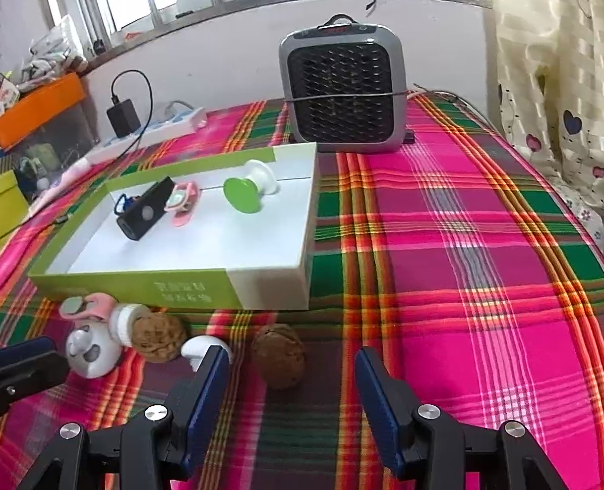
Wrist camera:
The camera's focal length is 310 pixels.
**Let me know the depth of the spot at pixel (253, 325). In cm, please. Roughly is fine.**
16 cm

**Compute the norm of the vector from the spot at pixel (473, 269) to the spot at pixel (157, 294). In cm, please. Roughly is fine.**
19 cm

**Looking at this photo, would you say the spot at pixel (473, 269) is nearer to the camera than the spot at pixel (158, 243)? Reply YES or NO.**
YES

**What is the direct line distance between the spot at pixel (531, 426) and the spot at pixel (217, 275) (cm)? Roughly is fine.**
18 cm

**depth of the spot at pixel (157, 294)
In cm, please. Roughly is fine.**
17 cm

